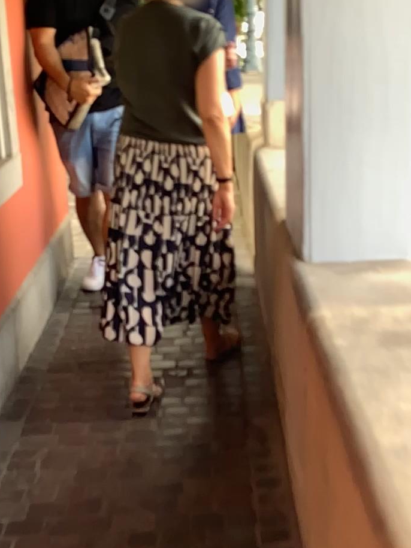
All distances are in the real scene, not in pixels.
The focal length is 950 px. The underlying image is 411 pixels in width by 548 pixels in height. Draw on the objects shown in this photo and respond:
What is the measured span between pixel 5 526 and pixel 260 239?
120 cm

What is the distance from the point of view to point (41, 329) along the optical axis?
4132 millimetres

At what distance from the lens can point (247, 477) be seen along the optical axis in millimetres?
2907

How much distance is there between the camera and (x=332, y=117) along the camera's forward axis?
2547 mm

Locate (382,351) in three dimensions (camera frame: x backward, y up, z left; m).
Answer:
(-1.92, -0.16, -0.36)

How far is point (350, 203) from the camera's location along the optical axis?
2.52 metres

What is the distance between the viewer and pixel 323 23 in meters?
2.53

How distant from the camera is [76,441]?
3.19 m

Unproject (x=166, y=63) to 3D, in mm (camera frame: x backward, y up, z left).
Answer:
(-3170, 692, 126)

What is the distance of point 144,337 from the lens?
343 cm

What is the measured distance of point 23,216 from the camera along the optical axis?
3.98 m

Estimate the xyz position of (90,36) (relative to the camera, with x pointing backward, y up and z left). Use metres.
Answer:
(-4.29, 1.05, 0.51)

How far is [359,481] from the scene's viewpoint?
1.55 meters
